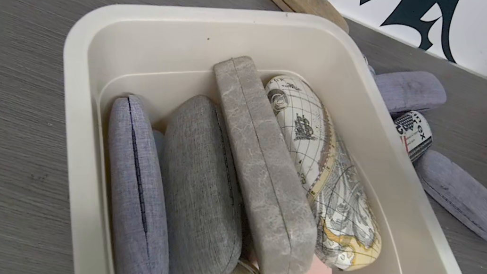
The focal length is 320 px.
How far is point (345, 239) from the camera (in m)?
0.211
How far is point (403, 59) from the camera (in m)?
0.577
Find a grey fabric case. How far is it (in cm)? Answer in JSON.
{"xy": [203, 198], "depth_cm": 22.1}
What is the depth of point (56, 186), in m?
0.320
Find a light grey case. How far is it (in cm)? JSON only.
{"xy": [281, 222], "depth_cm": 17.7}
